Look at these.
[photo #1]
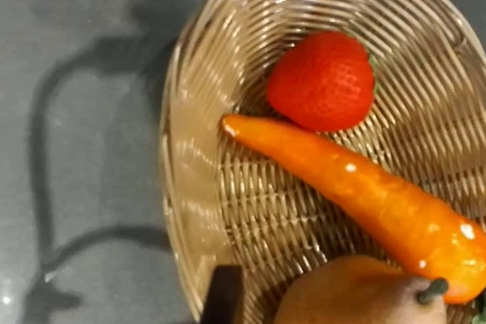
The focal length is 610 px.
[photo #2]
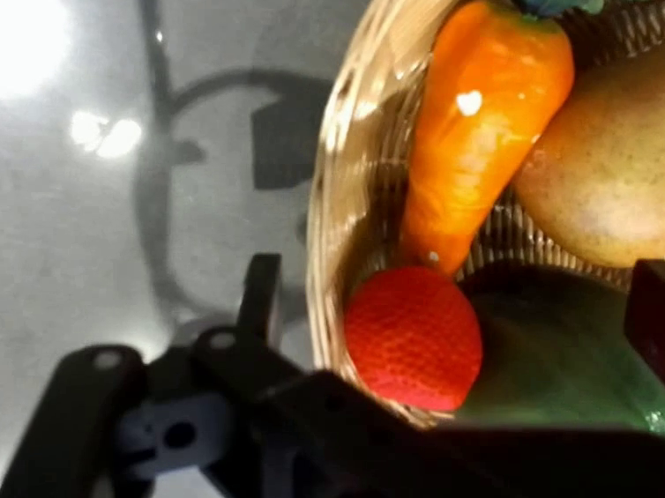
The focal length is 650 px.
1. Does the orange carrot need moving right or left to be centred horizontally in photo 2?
left
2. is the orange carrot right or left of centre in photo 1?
right
